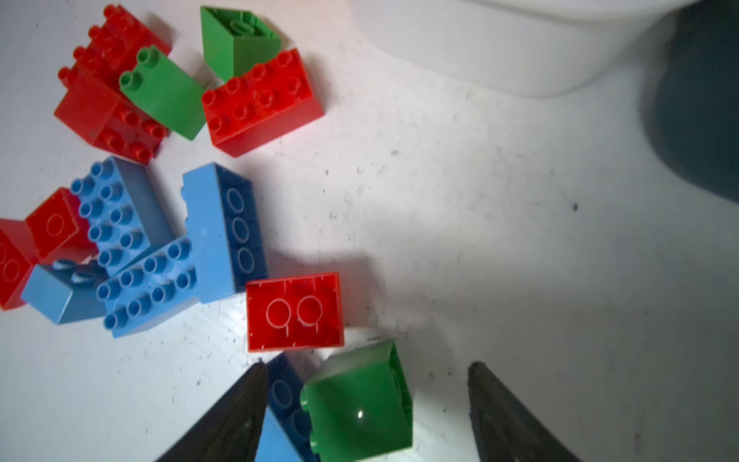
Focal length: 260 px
If this image loads line by line from the bottom up, which of the blue sloped brick at pixel column 221, row 223 or the green cube at pixel column 242, row 44 appears on screen first?
A) the green cube B) the blue sloped brick
-> B)
Of the two sideways gaps around the blue sloped brick at pixel column 221, row 223, is the gap to the left border the larger one?
A) yes B) no
-> B)
Which half of the picture would contain the green cube at pixel column 242, row 44, right or left, after a flip that keeps the left and right edges where they are?
A) right B) left
-> B)
